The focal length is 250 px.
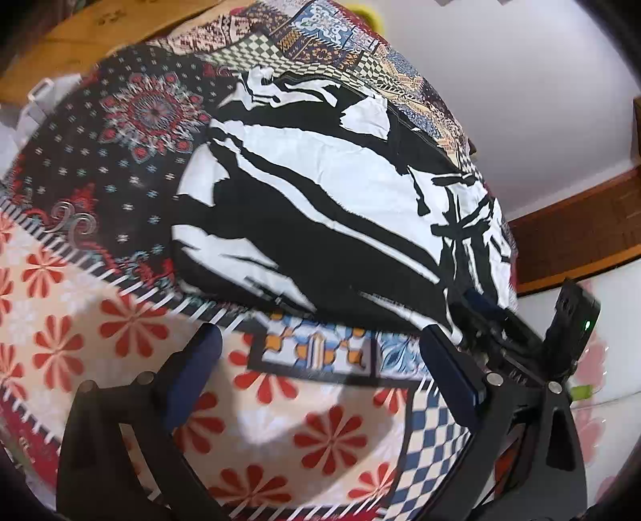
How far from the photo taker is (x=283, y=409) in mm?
97

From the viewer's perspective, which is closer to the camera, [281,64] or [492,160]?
[281,64]

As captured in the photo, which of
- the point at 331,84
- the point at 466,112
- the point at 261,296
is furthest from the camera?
the point at 466,112

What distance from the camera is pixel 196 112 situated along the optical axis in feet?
0.555

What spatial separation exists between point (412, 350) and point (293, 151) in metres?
0.160

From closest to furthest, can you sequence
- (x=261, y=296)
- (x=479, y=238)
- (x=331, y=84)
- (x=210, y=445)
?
(x=210, y=445), (x=261, y=296), (x=331, y=84), (x=479, y=238)

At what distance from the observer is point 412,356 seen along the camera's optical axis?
141 millimetres

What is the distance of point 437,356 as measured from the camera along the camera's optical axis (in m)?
0.088

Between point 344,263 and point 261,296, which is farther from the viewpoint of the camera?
point 344,263

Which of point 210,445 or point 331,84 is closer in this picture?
point 210,445

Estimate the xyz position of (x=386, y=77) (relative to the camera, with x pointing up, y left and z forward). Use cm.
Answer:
(40.4, -14.7, 42.4)

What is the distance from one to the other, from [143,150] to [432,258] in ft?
0.818

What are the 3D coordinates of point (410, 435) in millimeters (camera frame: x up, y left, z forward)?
(-106, -54, 113)

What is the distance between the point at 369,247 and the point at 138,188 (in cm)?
16.3

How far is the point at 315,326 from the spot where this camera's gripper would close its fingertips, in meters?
0.005

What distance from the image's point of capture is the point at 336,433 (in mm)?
99

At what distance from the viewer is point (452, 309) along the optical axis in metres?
0.195

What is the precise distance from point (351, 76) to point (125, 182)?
0.404m

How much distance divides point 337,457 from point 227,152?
0.186 m

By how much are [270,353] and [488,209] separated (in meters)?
0.387

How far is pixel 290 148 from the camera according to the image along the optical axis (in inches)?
6.57

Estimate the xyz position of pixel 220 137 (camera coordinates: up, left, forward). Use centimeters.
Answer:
(8.2, 6.8, 14.3)

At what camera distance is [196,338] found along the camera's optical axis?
86mm

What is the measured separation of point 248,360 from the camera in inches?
4.04

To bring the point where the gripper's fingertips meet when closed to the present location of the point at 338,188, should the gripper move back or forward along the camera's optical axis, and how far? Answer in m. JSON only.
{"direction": "forward", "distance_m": 0.042}

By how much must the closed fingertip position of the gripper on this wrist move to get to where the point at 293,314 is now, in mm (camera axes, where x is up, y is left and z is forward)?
(6, 14, -6)

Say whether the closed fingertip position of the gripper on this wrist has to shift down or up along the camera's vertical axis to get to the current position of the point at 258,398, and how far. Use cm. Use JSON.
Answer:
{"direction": "down", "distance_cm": 2.8}
